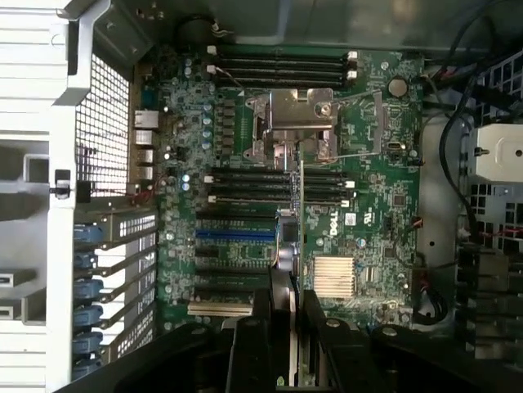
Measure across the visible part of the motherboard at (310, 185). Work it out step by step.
Physical span ≈ 28.7 cm
Endpoints: (155, 189), (418, 183)
Apparent span = √((418 − 155)² + (189 − 183)²) = 263 px
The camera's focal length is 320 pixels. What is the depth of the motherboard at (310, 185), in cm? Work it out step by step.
Distance = focal length × physical span / apparent span = 320 × 28.7 / 263 = 34.9 cm
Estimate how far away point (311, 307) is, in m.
0.12
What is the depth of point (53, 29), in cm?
21.4
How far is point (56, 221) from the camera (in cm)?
20.2
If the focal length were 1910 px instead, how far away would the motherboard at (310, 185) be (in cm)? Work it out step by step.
Distance = focal length × physical span / apparent span = 1910 × 28.7 / 263 = 208.4 cm
